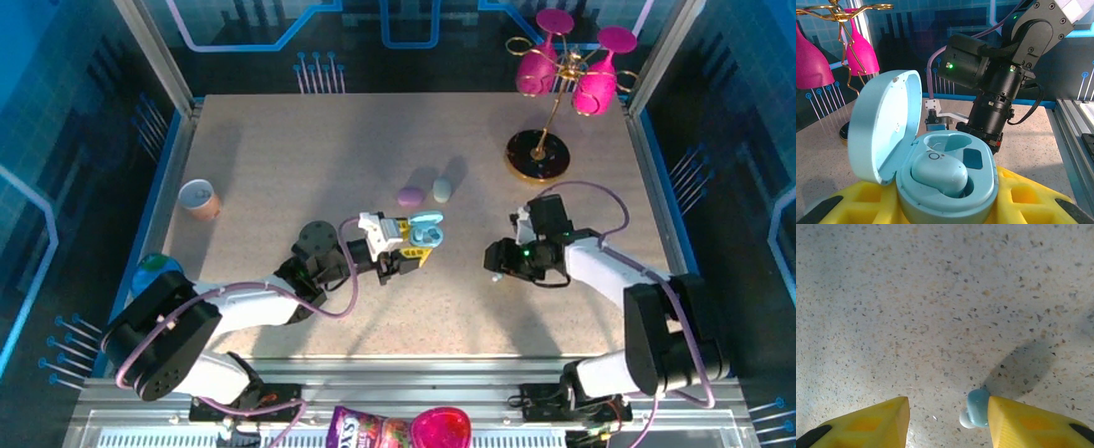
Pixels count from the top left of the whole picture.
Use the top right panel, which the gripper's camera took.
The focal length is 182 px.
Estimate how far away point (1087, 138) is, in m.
0.404
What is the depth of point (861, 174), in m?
0.063
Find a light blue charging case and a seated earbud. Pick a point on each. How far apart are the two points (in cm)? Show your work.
Light blue charging case: pixel (946, 208), depth ≈ 6.0 cm
Seated earbud: pixel (938, 172), depth ≈ 6.6 cm
Gap in the image plane ≈ 1.0 cm
Depth gap = 6.6 - 6.0 = 0.6 cm
Straight-line distance = sqrt(gap in the image plane^2 + depth gap^2) = sqrt(1.0^2 + 0.6^2) = 1.2 cm
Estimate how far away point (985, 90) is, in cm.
26.8
